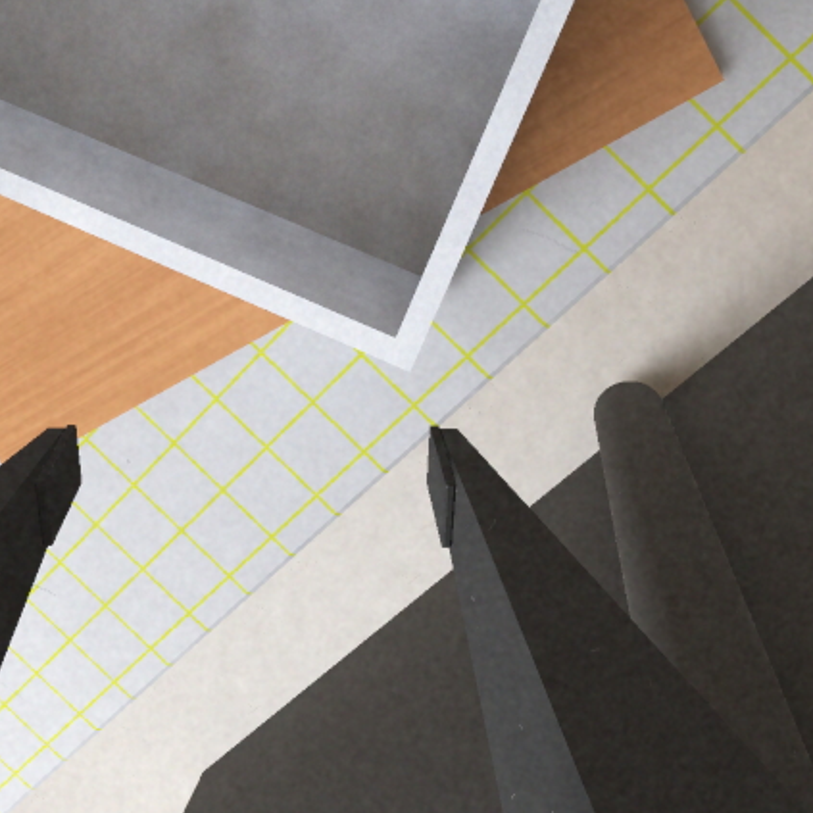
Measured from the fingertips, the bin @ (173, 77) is 188 mm away.
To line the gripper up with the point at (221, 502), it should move 23 mm left and 106 mm down.
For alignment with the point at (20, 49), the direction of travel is left.
